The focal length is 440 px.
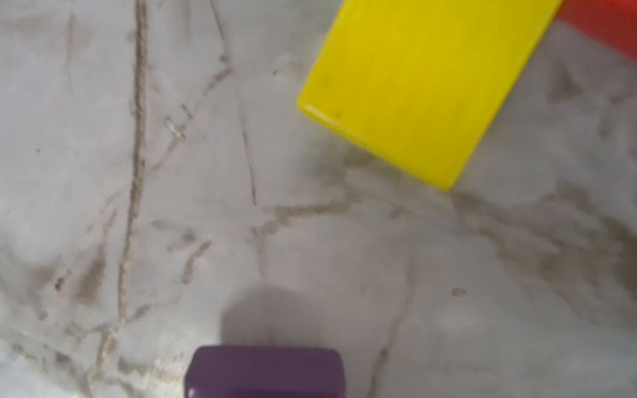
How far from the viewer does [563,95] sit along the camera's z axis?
3.38 inches

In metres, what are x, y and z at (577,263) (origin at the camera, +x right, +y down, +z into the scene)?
(0.047, 0.012, 0.089)

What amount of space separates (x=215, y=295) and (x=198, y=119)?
35 millimetres

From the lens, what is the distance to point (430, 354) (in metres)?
0.09

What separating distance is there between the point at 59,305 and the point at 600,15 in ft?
0.38

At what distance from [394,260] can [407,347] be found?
1.7cm

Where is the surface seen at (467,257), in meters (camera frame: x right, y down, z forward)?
(0.028, 0.011, 0.090)

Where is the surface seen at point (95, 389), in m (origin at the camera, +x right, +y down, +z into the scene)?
(-0.054, 0.043, 0.098)

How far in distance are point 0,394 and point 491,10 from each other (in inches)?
5.17

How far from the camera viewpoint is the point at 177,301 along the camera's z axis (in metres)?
0.09

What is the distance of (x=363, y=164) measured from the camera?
8.9cm

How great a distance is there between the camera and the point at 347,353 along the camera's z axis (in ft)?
0.31

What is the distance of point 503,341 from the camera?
91 millimetres

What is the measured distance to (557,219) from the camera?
0.289 ft

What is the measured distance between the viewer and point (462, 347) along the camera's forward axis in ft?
0.30

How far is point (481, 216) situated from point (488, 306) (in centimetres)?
1.7

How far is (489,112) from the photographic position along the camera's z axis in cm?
7.3

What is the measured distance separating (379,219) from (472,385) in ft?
0.12
